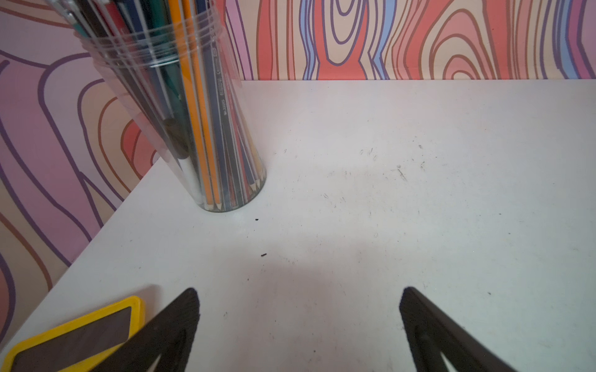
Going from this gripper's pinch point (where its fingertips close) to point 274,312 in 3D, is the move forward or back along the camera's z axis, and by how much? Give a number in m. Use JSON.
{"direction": "forward", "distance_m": 0.060}

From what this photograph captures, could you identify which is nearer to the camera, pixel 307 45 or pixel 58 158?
pixel 58 158

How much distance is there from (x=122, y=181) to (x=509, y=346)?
43.0 centimetres

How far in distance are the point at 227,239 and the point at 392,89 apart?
0.322 m

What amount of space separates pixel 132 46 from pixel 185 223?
0.489 feet

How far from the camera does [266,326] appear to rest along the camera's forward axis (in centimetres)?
15.0

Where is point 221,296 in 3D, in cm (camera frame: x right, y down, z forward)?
(-6.1, 8.4, 16.5)

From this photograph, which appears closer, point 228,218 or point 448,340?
point 448,340

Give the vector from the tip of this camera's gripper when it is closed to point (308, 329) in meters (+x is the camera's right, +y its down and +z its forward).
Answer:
(0.007, 0.046, 0.051)

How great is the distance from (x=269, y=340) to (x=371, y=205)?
13.6 cm

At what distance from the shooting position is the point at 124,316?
0.486 ft

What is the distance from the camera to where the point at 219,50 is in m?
0.141

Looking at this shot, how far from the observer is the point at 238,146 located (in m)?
0.184

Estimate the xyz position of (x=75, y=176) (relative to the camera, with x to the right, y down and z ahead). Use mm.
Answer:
(-260, -8, 242)

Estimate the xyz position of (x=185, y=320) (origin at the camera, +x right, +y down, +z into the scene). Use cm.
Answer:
(-4.6, 5.2, 8.4)

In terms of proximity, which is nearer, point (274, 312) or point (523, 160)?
point (274, 312)

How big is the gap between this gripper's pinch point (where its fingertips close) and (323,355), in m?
0.072

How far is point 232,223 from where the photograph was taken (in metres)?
0.206

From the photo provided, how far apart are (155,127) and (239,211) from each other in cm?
10.1

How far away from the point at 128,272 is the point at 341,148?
246 mm

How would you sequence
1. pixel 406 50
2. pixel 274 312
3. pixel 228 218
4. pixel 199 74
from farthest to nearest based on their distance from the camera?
pixel 406 50, pixel 228 218, pixel 274 312, pixel 199 74

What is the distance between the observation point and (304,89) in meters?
0.361

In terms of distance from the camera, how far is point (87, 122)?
250 millimetres

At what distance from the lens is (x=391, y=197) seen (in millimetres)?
208

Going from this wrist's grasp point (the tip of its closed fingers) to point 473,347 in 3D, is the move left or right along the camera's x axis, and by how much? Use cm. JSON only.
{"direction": "right", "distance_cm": 5.2}

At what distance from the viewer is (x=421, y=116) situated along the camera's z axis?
28.5cm

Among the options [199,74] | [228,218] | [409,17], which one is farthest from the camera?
[409,17]
